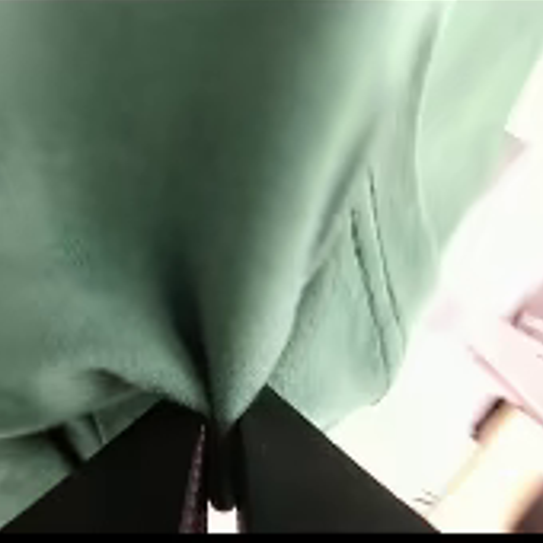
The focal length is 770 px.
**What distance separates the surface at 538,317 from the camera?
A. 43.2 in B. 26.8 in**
B

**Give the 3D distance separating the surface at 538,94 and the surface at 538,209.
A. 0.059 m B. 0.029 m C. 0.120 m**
C

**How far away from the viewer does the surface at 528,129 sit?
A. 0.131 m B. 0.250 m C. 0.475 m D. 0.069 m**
C

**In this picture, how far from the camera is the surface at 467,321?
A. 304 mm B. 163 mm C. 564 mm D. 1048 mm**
C

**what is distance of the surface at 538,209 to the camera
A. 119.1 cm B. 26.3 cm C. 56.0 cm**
C

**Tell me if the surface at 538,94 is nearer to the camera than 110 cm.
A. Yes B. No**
A

